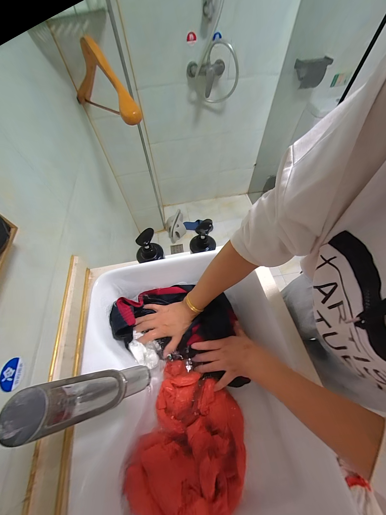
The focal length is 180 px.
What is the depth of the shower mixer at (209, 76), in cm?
106.4
